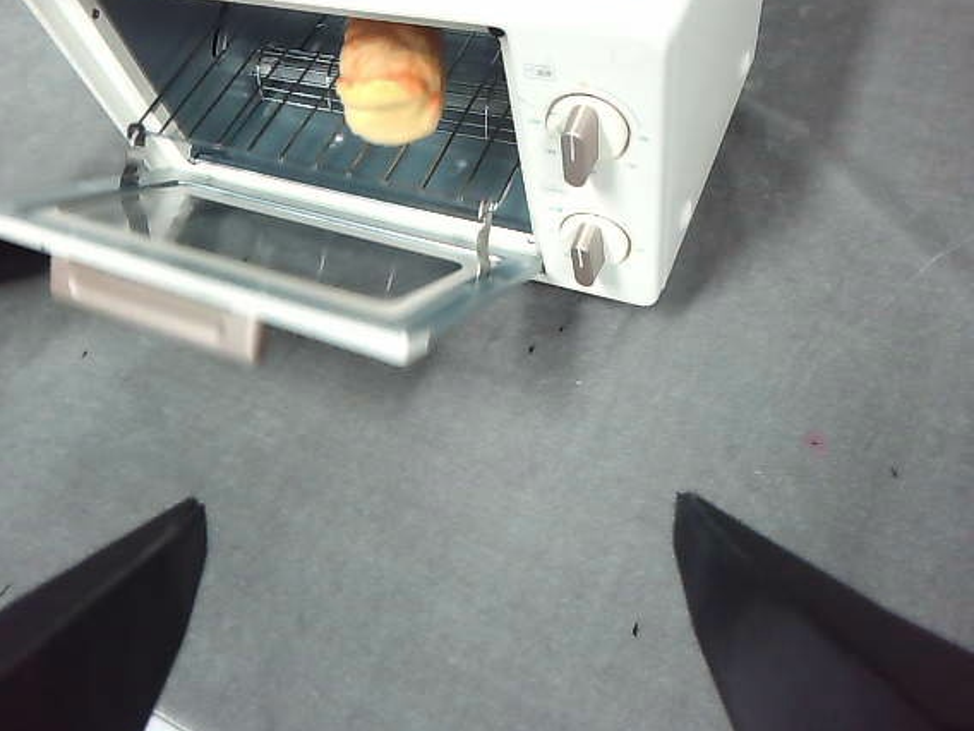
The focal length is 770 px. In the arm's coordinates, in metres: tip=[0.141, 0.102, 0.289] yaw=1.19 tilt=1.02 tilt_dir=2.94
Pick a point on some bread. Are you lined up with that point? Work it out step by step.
Bread: at (388, 84)
Spot straight below the gripper: below the image
Offset right in the image ≈ -0.058 m
Offset up in the image ≈ 0.274 m
Image right, in the arm's axes = (cos(yaw), sin(yaw)) = (cos(1.19), sin(1.19)) = (0.372, 0.928)
Image up, in the arm's axes = (-sin(yaw), cos(yaw)) = (-0.928, 0.372)
Move = offset right × image right + offset up × image up = -0.058 × (0.372, 0.928) + 0.274 × (-0.928, 0.372) = (-0.276, 0.048) m
Target = tip + move = (0.141, 0.102) + (-0.276, 0.048) = (-0.135, 0.150) m
Length of the move = √((-0.276)² + 0.048²) = 0.280 m
Lined up (within 0.02 m)? 0.280 ≥ 0.02, so no
